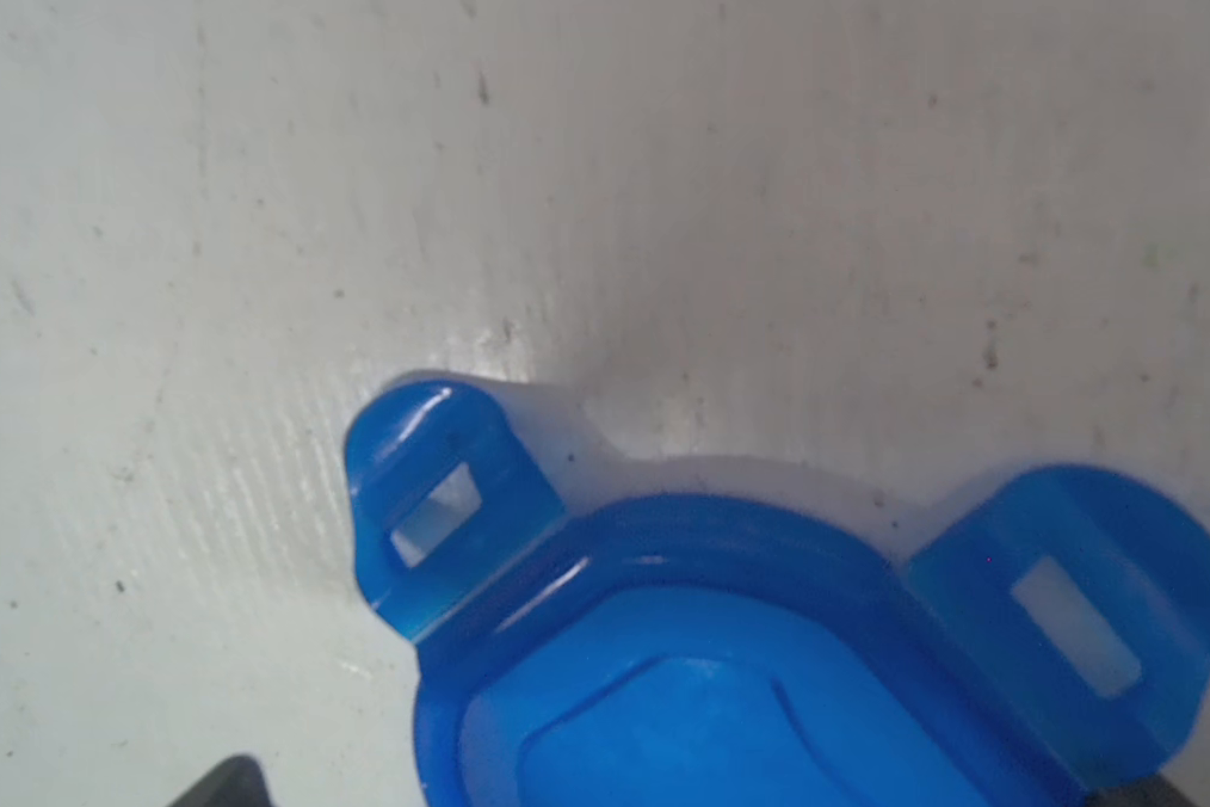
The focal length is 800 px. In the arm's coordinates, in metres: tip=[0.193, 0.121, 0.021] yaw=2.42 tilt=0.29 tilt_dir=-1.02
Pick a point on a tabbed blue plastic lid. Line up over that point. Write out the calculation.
Tabbed blue plastic lid: at (729, 746)
Spot straight below the gripper: (646, 790)
Error right in the picture ≈ 0.010 m
Error up in the picture ≈ 0.007 m
Picture right, in the arm's axes = (cos(yaw), sin(yaw)) = (cos(2.42), sin(2.42)) = (-0.751, 0.661)
Picture up, in the arm's axes = (-sin(yaw), cos(yaw)) = (-0.661, -0.751)
Move = error right × picture right + error up × picture up = 0.010 × (-0.751, 0.661) + 0.007 × (-0.661, -0.751) = (-0.012, 0.001) m
Target = tip + move = (0.193, 0.121) + (-0.012, 0.001) = (0.181, 0.122) m
Distance to move = √((-0.012)² + 0.001²) = 0.012 m
Lined up before the move (within 0.02 m)? 0.012 < 0.02, so yes
